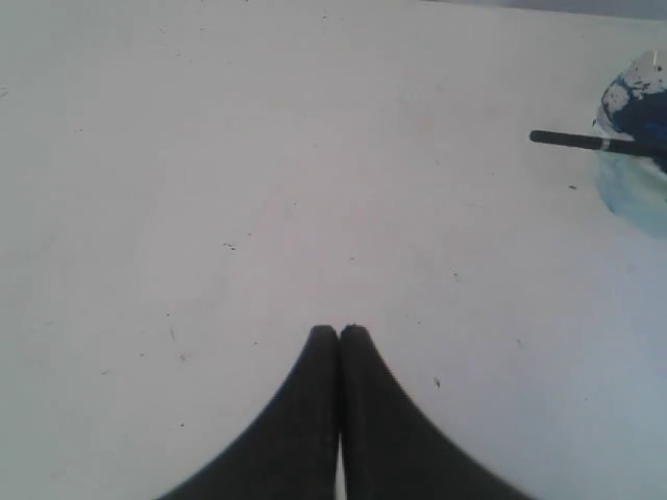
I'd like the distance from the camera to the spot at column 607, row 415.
~25.8 centimetres
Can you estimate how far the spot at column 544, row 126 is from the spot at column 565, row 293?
~20.1 centimetres
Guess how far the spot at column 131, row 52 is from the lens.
~48.4 centimetres
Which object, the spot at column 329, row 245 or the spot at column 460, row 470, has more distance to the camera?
the spot at column 329, row 245
